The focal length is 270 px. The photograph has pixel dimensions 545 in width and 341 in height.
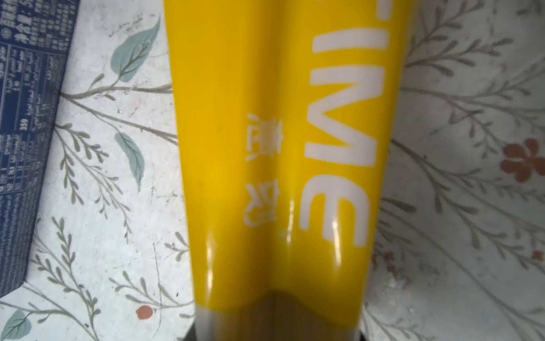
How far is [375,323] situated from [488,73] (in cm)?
9.8

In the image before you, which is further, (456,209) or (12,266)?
(12,266)

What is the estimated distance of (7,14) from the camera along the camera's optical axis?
97 millimetres

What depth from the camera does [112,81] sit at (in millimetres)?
121

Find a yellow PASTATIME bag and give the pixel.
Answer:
[271,83]

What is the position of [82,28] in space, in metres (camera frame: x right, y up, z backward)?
(-0.086, 0.061, -0.119)

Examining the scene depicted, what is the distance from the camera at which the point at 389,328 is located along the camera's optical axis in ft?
0.371

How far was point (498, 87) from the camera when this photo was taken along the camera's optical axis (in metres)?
0.086

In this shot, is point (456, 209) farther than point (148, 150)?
No

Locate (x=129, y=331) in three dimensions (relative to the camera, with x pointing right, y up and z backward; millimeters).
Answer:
(-76, -79, -149)

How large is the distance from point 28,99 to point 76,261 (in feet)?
0.266

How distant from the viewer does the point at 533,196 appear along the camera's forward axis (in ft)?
0.298

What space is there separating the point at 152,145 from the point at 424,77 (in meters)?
0.114

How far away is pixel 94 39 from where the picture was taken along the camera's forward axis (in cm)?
11.9

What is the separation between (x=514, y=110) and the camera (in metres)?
0.087

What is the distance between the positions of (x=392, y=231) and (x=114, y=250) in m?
0.133

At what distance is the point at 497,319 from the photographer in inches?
4.01

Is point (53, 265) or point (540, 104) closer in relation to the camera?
point (540, 104)
